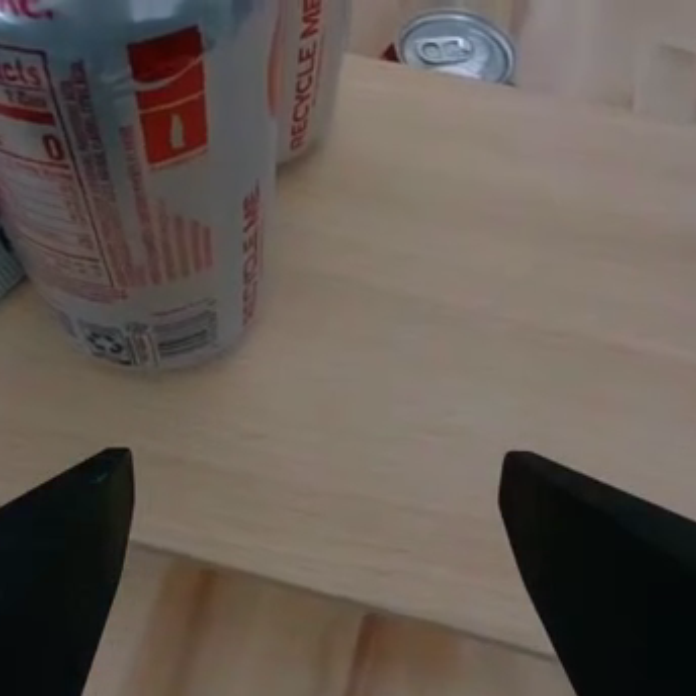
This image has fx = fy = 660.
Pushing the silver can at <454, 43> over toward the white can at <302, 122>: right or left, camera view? Left.
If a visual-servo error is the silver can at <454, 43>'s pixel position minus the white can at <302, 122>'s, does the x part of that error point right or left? Right.
